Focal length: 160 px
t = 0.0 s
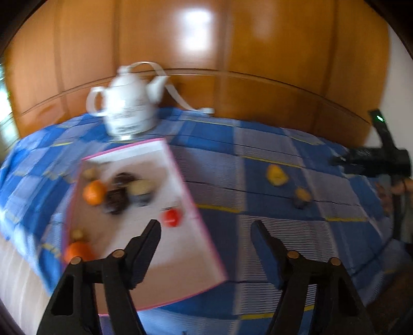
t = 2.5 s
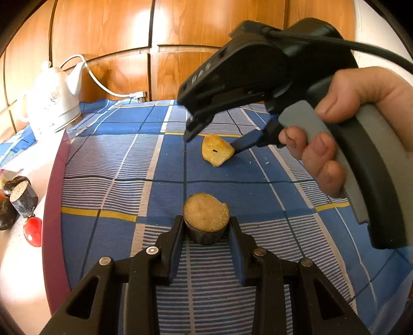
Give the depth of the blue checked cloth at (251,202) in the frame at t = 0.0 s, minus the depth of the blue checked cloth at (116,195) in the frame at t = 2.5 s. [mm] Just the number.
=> 123
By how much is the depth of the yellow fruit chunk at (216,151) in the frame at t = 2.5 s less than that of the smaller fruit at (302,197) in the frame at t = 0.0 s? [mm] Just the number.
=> 64
